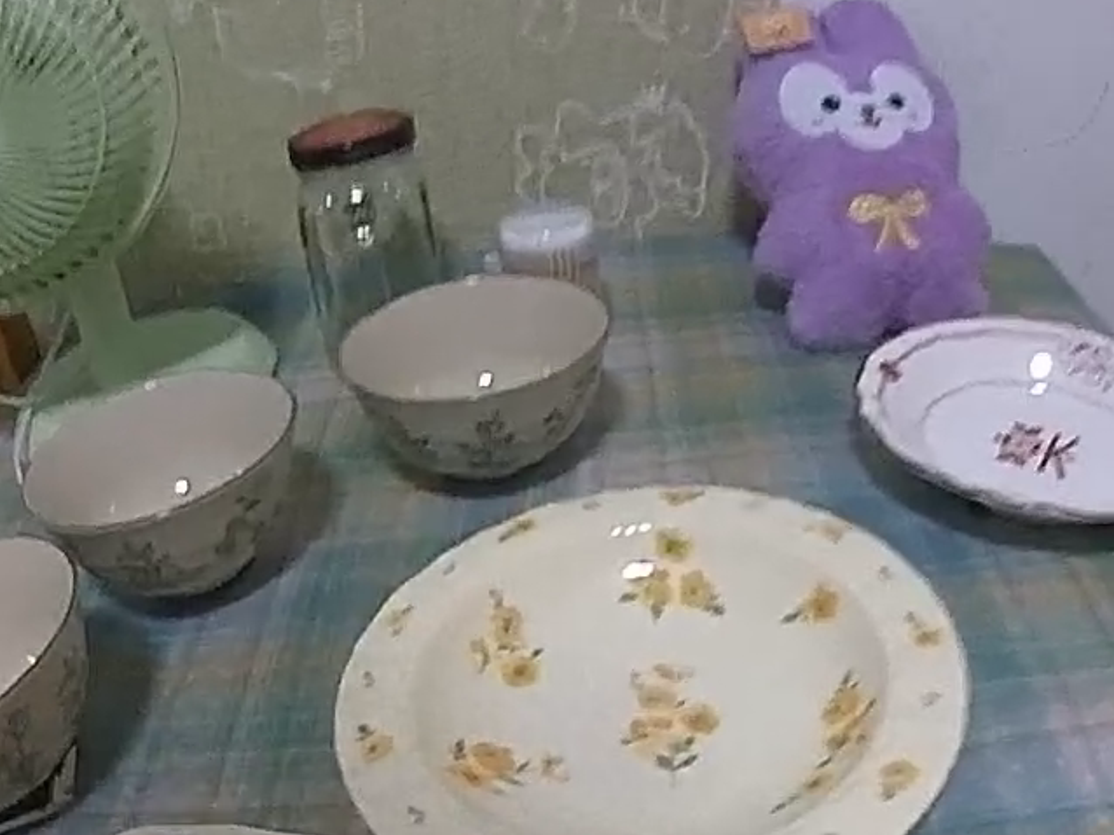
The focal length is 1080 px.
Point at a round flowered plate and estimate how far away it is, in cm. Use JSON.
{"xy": [643, 713], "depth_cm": 37.5}
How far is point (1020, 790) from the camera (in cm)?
33.8
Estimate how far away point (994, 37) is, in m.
0.618
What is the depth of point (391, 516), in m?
0.494
